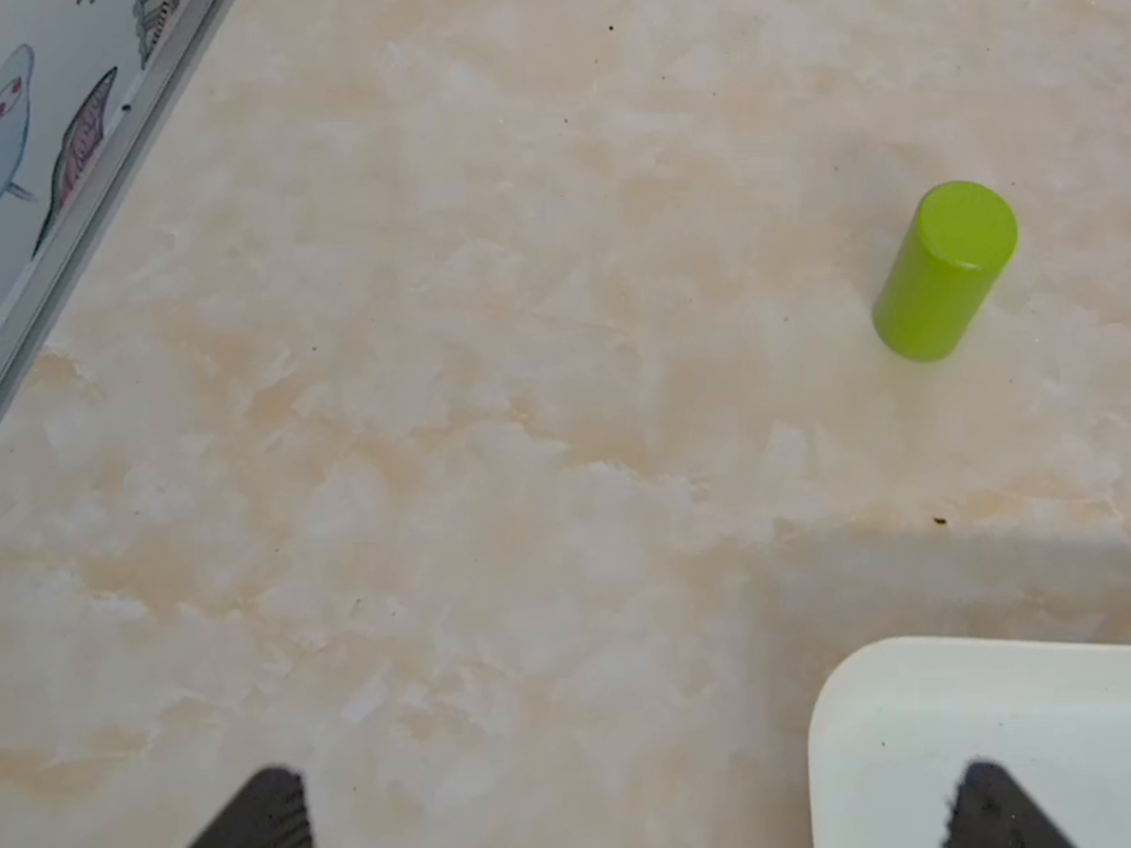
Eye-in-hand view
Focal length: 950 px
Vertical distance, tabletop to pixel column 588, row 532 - 0.0 in
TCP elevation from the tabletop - 7.1 in
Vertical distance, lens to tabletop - 11.3 in
